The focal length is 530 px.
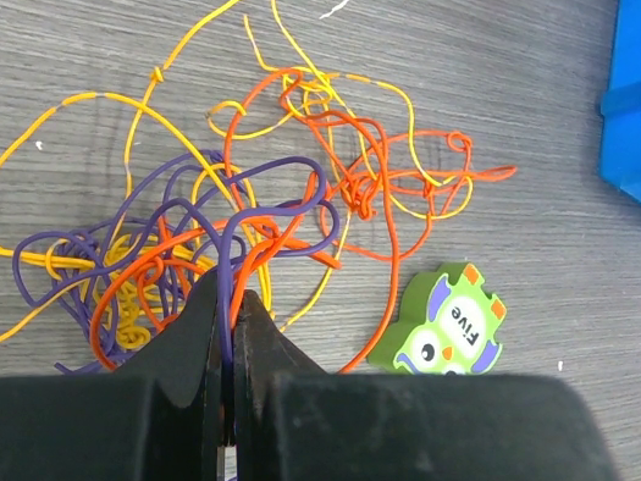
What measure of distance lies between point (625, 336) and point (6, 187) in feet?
1.23

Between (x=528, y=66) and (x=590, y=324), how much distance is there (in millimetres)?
164

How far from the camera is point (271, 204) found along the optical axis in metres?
0.23

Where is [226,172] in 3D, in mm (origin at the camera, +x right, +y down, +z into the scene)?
(-40, -28, 218)

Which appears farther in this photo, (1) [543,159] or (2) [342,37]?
(1) [543,159]

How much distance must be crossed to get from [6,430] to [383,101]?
26.3 centimetres

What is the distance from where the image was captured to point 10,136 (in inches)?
6.82

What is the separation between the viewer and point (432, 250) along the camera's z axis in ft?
0.93

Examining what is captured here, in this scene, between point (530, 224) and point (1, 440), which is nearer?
point (1, 440)

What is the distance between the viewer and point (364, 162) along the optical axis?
26.3cm

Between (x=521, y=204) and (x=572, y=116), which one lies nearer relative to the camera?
(x=521, y=204)

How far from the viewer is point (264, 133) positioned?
0.765 ft

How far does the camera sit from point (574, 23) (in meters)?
0.38

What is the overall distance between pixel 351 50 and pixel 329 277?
11.4 cm

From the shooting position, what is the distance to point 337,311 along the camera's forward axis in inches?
9.73

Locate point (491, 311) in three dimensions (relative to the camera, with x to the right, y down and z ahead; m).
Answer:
(0.083, 0.035, 0.277)

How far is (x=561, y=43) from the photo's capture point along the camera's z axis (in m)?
0.36
